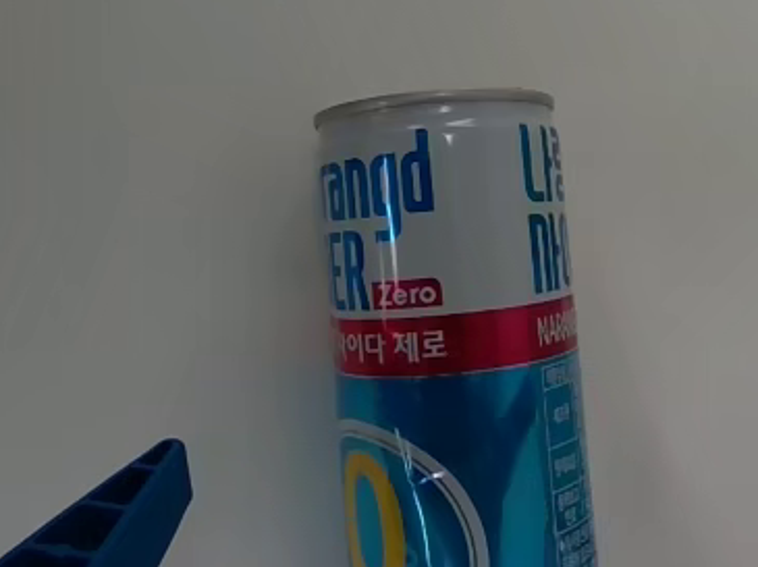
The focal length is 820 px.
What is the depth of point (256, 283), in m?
0.189
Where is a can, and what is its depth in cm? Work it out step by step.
Pixel: (464, 426)
Edges: (339, 441), (583, 419)
Size in the image = sqrt((583 - 339)^2 + (441 - 419)^2) = 245 px
True size: about 5.0 cm
Distance from the camera = focal length * true size / size in the image = 820 * 5.0 / 245 = 16.7 cm
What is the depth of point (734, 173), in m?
0.240
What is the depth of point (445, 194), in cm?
15.5
